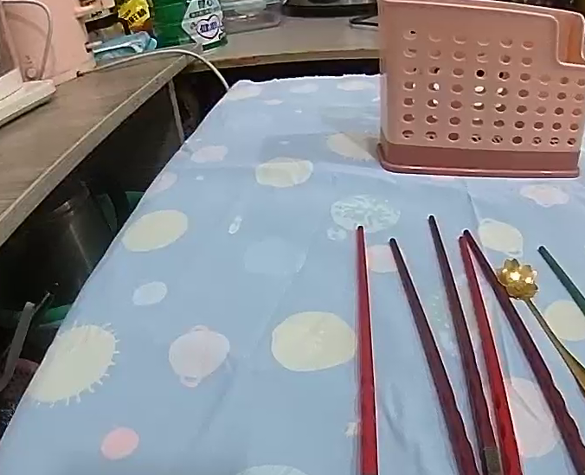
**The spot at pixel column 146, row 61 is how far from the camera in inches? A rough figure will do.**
about 30 in

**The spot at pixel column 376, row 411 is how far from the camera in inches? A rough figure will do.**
about 10 in

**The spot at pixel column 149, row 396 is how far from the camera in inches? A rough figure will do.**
about 11 in

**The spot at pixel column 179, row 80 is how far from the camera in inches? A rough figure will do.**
about 35 in

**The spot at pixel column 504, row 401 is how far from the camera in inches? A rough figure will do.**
about 9 in

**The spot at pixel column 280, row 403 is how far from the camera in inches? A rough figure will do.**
about 10 in

